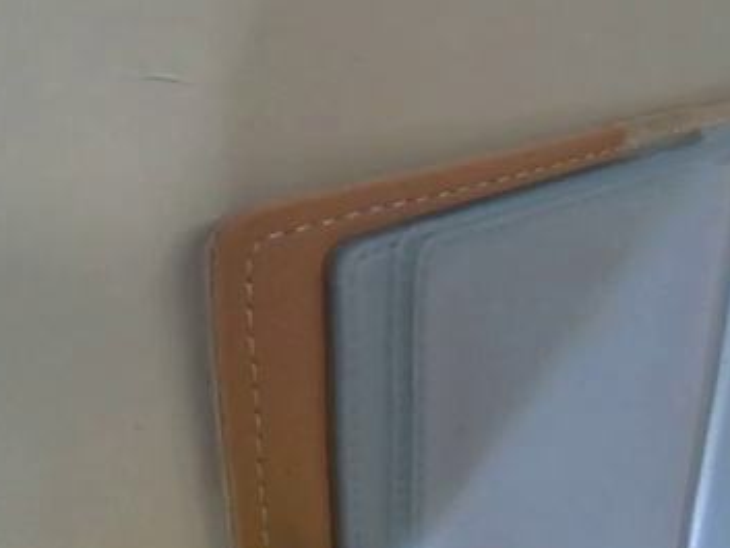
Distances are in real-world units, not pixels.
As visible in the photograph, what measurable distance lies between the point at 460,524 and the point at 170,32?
0.066 metres

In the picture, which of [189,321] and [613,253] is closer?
[189,321]

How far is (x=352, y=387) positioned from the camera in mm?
83

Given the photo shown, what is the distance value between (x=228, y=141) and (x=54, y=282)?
0.066ft

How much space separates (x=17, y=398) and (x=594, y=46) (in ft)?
0.248

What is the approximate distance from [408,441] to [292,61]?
0.138ft

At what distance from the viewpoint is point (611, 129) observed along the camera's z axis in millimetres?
103

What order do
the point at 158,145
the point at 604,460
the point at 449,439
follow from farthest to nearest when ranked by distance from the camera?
1. the point at 604,460
2. the point at 449,439
3. the point at 158,145

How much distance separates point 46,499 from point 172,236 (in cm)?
2.8

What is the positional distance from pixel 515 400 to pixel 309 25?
0.050m

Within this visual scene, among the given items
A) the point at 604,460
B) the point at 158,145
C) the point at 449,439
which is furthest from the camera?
the point at 604,460

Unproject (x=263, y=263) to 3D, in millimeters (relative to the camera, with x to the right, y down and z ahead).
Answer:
(-9, -1, 75)

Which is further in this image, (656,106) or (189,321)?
(656,106)

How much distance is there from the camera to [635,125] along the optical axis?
0.106m

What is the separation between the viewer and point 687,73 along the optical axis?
11.2 cm

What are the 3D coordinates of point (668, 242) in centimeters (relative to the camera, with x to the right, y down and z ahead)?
(3.9, -0.4, 10.8)

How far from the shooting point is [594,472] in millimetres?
114

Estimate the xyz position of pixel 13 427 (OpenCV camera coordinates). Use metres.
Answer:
(-0.032, 0.014, 0.070)

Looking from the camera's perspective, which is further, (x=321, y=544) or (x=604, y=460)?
(x=604, y=460)

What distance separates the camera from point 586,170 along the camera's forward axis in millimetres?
98

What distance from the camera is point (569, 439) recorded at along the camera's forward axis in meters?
0.108

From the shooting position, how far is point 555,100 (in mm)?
99

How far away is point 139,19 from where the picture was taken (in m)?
0.067
